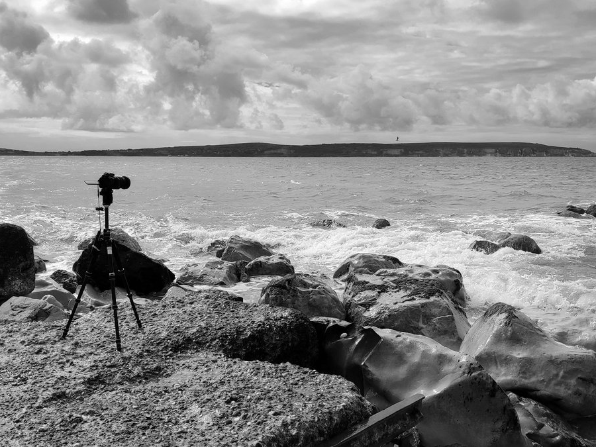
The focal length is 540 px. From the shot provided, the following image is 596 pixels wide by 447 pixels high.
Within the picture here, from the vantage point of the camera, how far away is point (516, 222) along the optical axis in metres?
21.1

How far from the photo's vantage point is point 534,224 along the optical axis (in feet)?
67.0

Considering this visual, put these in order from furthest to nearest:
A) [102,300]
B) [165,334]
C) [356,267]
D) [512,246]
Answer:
[512,246], [356,267], [102,300], [165,334]

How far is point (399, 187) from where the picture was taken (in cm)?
3906

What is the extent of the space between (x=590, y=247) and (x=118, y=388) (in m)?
15.1

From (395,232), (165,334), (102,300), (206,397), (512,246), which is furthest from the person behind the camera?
(395,232)

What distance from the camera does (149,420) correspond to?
3400 millimetres

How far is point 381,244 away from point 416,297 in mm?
8612

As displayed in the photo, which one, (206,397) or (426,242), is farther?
(426,242)

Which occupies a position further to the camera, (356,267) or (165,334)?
(356,267)

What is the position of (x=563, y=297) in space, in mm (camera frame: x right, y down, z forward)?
(5004, 1397, 10041)

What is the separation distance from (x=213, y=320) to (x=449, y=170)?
68.9 meters

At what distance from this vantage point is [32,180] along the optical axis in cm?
4553

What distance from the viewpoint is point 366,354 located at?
4800 millimetres

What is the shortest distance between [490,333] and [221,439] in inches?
141

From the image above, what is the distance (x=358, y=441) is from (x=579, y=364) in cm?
296

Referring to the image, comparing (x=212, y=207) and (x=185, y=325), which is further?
(x=212, y=207)

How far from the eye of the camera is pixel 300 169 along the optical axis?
75441 millimetres

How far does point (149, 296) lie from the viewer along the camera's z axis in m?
10.1

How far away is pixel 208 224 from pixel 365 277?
1451 centimetres

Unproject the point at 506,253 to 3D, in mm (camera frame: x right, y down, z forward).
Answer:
(5401, 791, 13857)

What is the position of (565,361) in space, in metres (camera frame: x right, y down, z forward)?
(2.65, 1.37, 5.27)

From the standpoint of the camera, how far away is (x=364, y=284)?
26.2 feet
